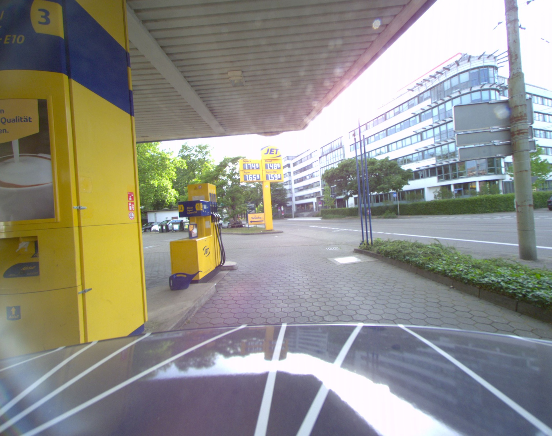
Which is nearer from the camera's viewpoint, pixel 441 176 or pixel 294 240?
pixel 294 240

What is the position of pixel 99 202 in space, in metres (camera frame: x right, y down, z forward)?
(-1.75, -0.16, 2.33)

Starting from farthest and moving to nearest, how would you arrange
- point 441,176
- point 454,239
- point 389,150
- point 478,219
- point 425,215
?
point 389,150 → point 441,176 → point 425,215 → point 478,219 → point 454,239

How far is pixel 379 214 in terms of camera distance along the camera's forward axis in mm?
35710

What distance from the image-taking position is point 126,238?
2.67 metres

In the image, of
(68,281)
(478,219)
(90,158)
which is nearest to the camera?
(68,281)

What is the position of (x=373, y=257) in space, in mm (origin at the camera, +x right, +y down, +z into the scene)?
(3111, 1237, 7106)

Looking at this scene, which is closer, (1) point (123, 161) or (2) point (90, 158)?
(2) point (90, 158)

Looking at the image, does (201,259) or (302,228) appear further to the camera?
(302,228)

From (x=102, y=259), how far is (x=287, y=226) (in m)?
27.1

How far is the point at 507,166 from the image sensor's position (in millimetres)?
34734

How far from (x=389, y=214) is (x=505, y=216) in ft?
37.8

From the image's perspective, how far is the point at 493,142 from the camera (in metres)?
5.89

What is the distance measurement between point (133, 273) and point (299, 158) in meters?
78.3

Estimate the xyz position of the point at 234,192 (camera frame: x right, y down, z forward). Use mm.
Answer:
(-4328, -2787, 24578)

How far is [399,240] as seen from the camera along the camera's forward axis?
11.8 metres

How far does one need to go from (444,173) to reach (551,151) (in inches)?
1090

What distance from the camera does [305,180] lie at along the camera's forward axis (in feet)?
245

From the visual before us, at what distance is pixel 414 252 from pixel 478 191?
34142mm

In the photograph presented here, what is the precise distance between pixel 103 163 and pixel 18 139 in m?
0.61

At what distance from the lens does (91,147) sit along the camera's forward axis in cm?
229

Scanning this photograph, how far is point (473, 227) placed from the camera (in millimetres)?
14110

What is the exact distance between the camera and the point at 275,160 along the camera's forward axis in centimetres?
2104
